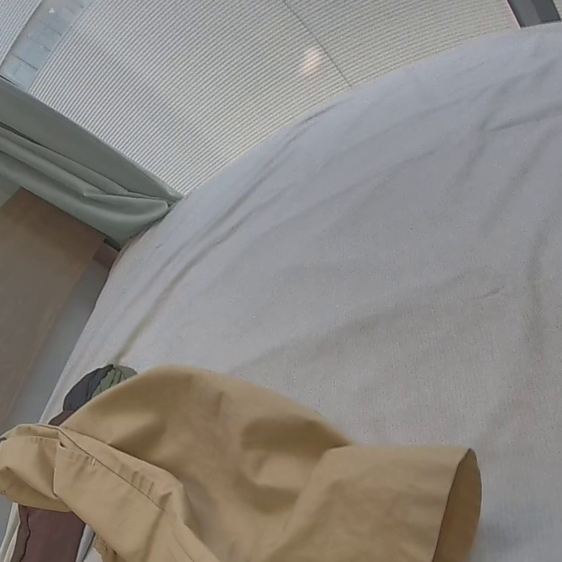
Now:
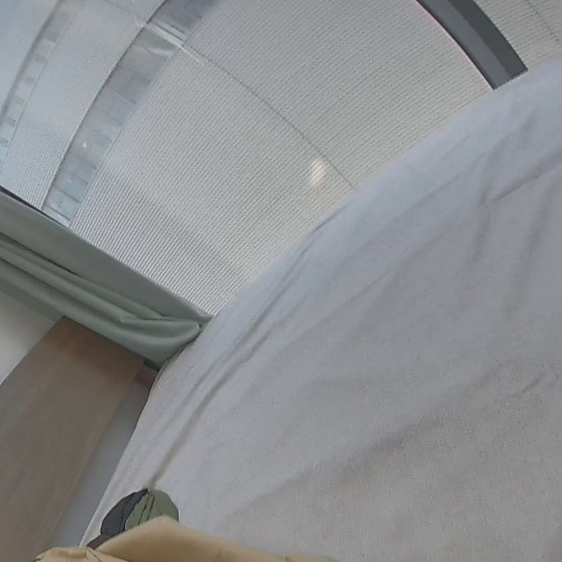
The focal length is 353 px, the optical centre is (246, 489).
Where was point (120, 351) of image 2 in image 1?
[80, 227]
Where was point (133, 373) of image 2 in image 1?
[92, 251]
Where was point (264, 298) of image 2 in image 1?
[243, 182]
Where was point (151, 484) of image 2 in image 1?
[116, 360]
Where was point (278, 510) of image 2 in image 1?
[252, 379]
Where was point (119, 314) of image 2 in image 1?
[82, 187]
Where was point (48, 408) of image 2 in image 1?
[2, 285]
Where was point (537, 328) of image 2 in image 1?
[507, 247]
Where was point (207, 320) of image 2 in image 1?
[177, 199]
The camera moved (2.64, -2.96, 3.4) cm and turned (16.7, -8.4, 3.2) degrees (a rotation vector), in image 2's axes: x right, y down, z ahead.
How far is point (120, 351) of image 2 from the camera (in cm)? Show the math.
Same point in image 1: (80, 227)
Lens distortion: too large to triangulate
Depth by eye ~ 137.5 cm
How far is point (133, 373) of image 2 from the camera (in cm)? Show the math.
Same point in image 1: (92, 251)
Lens distortion: too large to triangulate
Depth by eye ~ 137.7 cm
